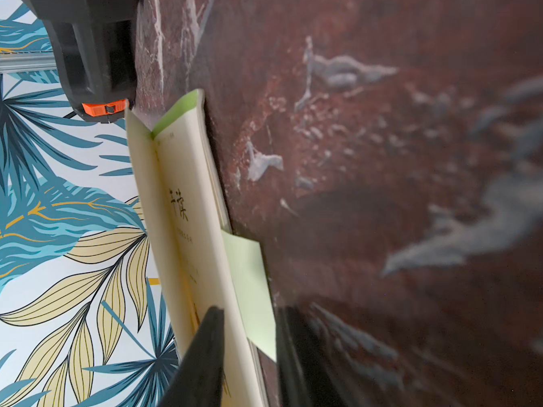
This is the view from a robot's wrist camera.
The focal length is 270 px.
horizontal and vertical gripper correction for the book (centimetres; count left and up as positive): +2.9, +1.9
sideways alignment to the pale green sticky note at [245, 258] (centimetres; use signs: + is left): +0.2
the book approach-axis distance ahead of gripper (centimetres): 5.7
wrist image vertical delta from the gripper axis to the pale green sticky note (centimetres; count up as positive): +0.2
